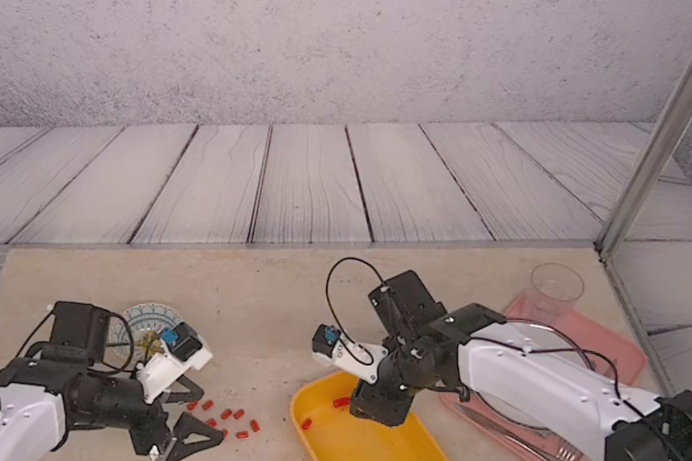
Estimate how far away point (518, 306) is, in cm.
112.7
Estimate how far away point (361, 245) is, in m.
1.267
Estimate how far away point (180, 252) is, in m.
1.234
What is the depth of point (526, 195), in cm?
119.8
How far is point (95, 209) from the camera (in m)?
1.217
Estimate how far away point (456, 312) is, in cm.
70.3
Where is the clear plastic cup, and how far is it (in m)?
(557, 289), 1.103 m
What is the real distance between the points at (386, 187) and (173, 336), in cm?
60.5
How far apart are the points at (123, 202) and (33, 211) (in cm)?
16.7
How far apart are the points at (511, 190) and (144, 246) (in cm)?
68.2
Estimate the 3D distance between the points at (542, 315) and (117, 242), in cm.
77.3
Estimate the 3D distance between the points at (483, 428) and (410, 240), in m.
0.425
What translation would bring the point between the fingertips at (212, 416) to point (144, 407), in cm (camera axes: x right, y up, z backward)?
-7.0, 2.4, 7.6
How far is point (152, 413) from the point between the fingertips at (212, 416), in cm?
10.7
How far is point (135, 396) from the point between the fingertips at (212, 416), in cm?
11.8
